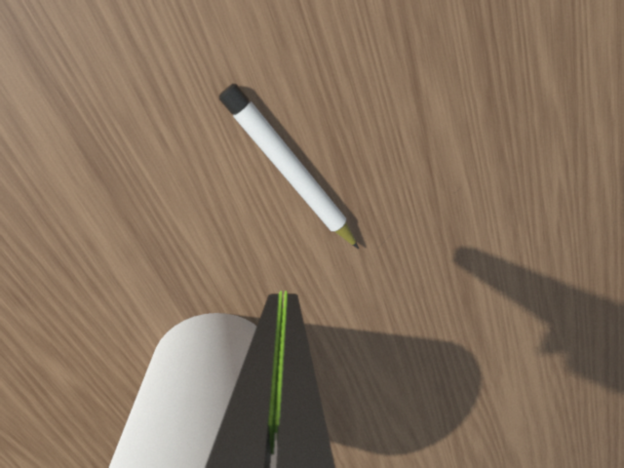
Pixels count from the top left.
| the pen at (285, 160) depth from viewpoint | 0.184 m |
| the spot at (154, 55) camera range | 0.166 m |
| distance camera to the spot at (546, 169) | 0.227 m |
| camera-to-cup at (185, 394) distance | 0.156 m |
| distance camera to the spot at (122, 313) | 0.205 m |
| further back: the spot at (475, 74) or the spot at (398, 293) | the spot at (398, 293) |
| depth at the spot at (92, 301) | 0.200 m |
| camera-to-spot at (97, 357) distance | 0.212 m |
